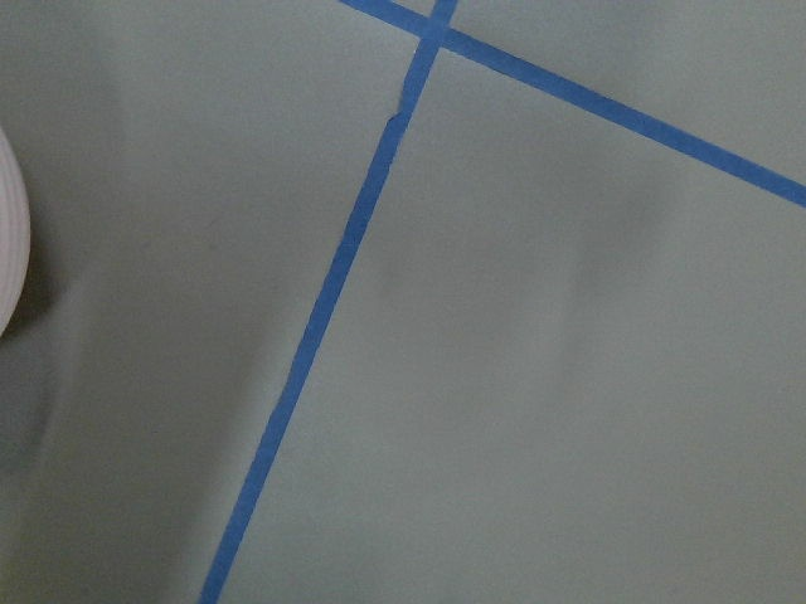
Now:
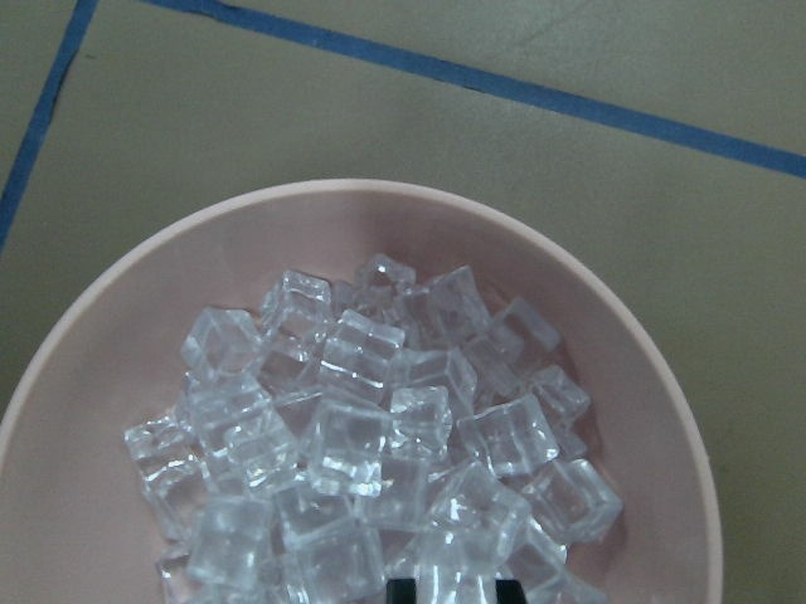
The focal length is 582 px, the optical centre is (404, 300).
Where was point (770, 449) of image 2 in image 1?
[250, 233]
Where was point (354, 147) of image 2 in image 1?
out of view
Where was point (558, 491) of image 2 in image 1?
out of view
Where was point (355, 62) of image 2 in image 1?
out of view
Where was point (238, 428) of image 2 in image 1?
out of view
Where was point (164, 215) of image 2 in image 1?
out of view
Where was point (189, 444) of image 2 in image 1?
out of view
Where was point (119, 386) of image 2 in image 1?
out of view
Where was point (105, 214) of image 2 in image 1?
out of view
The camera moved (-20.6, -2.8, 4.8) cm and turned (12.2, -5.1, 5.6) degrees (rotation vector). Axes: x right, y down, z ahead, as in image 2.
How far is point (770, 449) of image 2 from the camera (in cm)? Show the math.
In image 1: (250, 233)
Lens distortion: small
Corrected for the turn = (250, 233) rotated by (-12.2, 5.1, -5.6) degrees = (305, 370)
Shift in x = 305 - 770 = -465 px
Pixels from centre = 305 - 404 = -99 px
Depth = (focal length · move right - pixels from centre · move ahead) / shift = (582 · (-20.6) - (-99) · 4.8) / (-465) = (-11989.2 - (-475.2)) / (-465) = -11514 / (-465) = 24.8 cm
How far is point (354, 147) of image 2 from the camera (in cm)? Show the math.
In image 1: out of view, so can't triangulate
Depth ≈ 26.9 cm
